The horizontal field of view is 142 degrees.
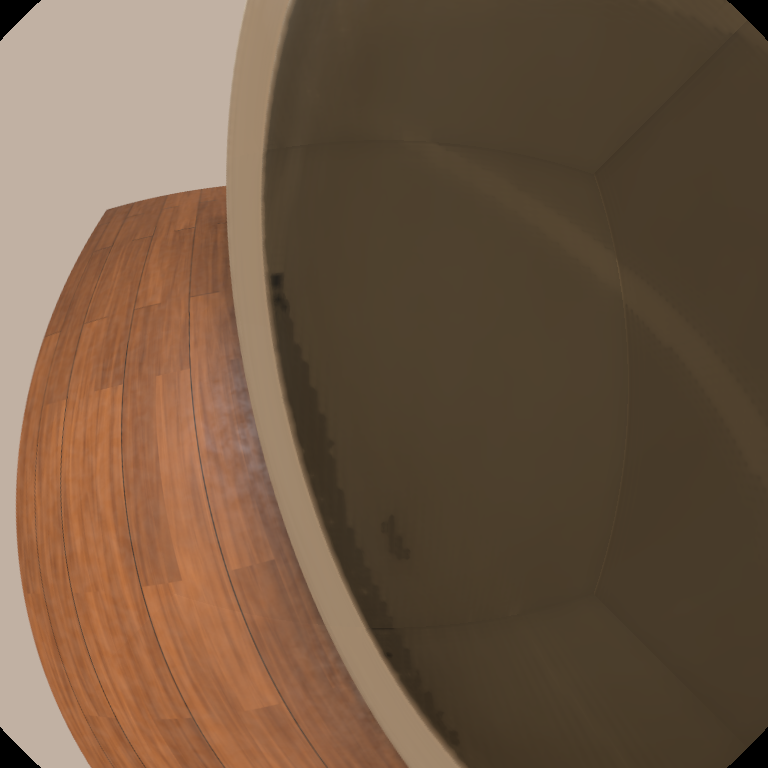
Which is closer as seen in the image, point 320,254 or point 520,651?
point 520,651

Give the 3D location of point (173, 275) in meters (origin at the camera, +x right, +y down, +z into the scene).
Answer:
(-1.015, -0.523, 1.195)

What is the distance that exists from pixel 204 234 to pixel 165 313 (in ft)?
2.21

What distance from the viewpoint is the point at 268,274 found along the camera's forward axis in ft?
1.49

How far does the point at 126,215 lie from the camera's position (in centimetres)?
141.8

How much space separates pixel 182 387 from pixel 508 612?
1.11 m

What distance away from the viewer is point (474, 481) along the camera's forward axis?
0.10 meters

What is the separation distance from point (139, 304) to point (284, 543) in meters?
1.18

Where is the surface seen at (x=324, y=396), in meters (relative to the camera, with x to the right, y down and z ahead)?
(-0.050, 0.011, 0.258)

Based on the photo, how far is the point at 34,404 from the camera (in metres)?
0.65

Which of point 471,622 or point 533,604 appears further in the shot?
point 471,622

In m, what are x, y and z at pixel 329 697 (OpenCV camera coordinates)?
(-0.143, 0.824, 0.508)

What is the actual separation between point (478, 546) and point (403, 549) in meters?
0.08

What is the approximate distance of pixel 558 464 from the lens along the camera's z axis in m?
0.07

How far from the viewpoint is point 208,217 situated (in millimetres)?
1541

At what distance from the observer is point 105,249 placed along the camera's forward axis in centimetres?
119.1

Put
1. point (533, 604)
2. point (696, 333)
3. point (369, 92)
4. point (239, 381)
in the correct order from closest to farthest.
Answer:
1. point (696, 333)
2. point (533, 604)
3. point (369, 92)
4. point (239, 381)

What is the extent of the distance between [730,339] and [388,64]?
0.15 metres

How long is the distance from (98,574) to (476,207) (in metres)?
1.11

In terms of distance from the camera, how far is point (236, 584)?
638mm

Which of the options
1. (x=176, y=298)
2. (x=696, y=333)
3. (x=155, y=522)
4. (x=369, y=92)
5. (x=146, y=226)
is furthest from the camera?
(x=146, y=226)

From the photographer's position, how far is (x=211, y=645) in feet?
1.68

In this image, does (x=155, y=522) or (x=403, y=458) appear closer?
(x=403, y=458)
